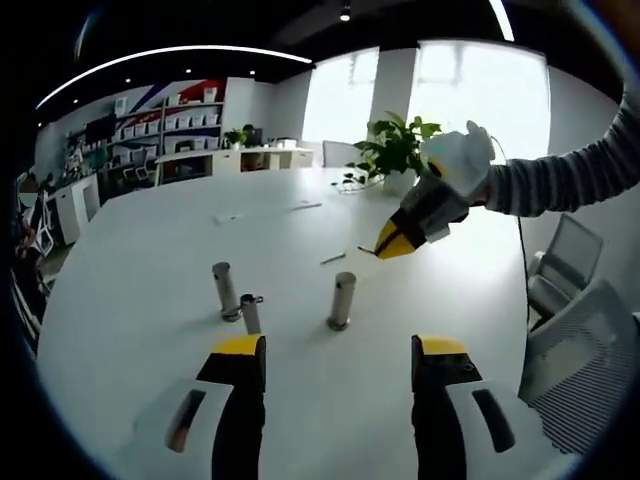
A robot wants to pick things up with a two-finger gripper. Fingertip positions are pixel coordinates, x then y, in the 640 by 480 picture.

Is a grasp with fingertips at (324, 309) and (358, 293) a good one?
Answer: Yes

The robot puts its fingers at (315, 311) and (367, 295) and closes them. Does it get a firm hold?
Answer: Yes

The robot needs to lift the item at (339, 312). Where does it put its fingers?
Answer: [[321, 296], [361, 304]]

